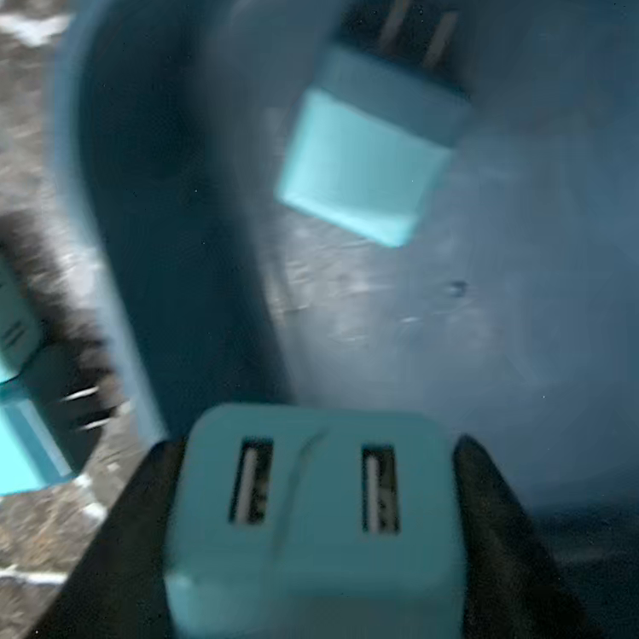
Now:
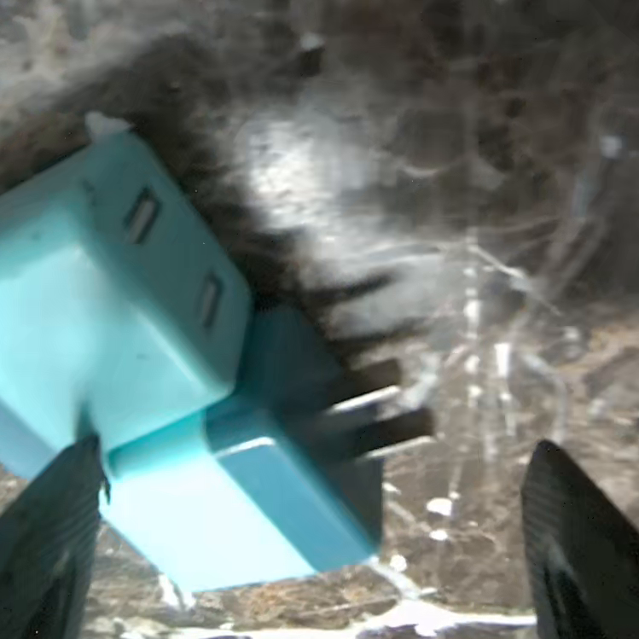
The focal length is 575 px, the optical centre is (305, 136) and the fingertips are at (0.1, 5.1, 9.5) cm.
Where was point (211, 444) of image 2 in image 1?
out of view
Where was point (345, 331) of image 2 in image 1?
[88, 365]
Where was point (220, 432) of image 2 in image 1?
[4, 399]
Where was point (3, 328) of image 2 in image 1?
out of view
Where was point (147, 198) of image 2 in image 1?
out of view
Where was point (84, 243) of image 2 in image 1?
out of view
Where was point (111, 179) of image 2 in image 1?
out of view
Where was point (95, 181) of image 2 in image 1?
out of view
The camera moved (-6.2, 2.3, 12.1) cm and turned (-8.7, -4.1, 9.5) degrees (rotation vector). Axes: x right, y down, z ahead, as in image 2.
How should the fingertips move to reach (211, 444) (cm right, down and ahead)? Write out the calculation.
Match in image 1: out of view, so can't triangulate
Depth by eye ≈ 9.1 cm
Right of the camera ≈ -1.5 cm
Down from the camera ≈ 4.5 cm
From the fingertips = (right, down, depth) - fingertips = (-1.5, 4.5, 9.1) - (0.1, 5.1, 9.5) = (-1.6, -0.6, -0.4) cm
Is that point where the fingertips would close? yes
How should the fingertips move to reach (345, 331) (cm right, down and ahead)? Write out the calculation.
Match in image 1: (88, 365)
Lens distortion: small
Without the rotation = (88, 365) rotated by (8.7, 4.1, -9.5) degrees = (174, 292)
Parallax in x = 174 - 345 = -171 px
Pixels from centre = 174 - 305 = -131 px
Depth = (focal length * move right - pixels from centre * move ahead) / parallax = (575 * (-6.2) - (-131) * 12.1) / (-171) = (-3565 - (-1585.1)) / (-171) = -1979.9 / (-171) = 11.6 cm
Right of the camera ≈ 0.8 cm
Down from the camera ≈ 3.6 cm
From the fingertips = (right, down, depth) - fingertips = (0.8, 3.6, 11.6) - (0.1, 5.1, 9.5) = (0.7, -1.5, 2.1) cm
Is that point where the fingertips would close? no
